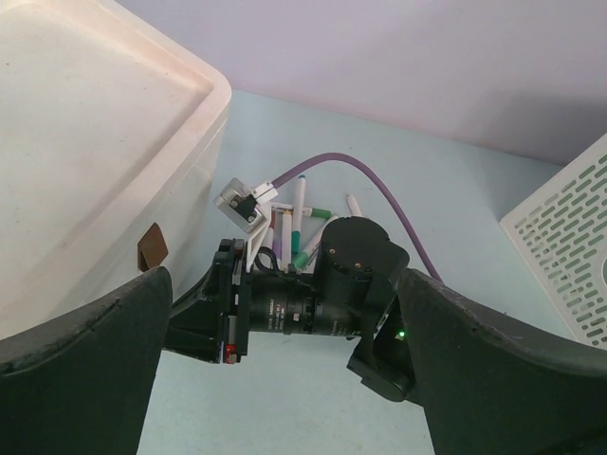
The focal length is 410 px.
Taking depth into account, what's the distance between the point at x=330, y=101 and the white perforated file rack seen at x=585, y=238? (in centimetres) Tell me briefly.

Approximately 45.6 cm.

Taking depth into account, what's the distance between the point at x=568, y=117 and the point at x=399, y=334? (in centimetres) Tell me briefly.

Approximately 72.7 cm.

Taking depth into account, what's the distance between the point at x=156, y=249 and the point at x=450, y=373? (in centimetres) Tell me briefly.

Approximately 21.5 cm.

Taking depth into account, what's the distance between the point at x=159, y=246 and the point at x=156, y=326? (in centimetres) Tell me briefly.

Approximately 15.1 cm.

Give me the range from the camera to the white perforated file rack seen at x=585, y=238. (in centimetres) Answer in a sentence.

It's 60.2 cm away.

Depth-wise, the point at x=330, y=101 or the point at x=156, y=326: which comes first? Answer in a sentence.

I'd say the point at x=156, y=326.

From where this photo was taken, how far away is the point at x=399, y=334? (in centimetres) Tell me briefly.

31.6 cm.

